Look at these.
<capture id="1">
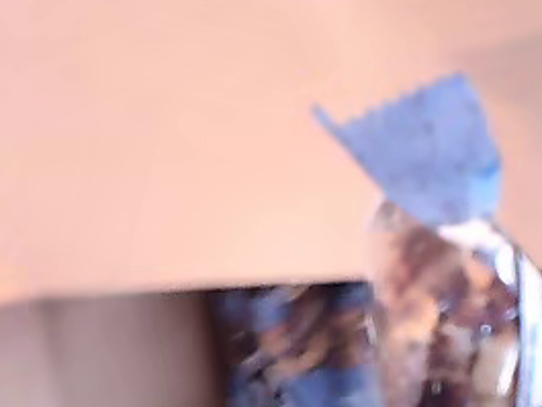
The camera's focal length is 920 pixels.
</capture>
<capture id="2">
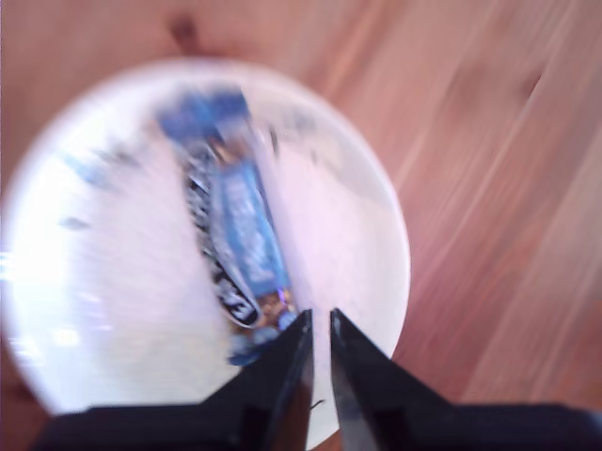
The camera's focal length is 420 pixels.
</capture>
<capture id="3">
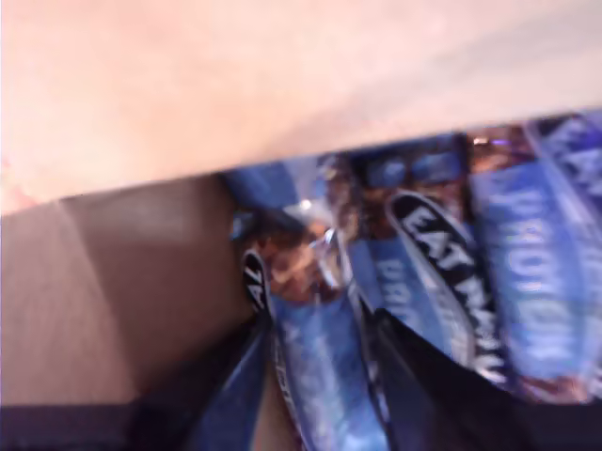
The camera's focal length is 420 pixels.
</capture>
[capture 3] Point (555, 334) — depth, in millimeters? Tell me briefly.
The photo places point (555, 334) at a depth of 122 millimetres.

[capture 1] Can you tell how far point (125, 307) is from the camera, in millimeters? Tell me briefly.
Looking through the camera, point (125, 307) is about 256 millimetres away.

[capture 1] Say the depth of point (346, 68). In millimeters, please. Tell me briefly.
The depth at point (346, 68) is 153 millimetres.

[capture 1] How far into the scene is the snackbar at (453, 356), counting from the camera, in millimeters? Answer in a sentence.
From the lens, the snackbar at (453, 356) is about 108 millimetres away.

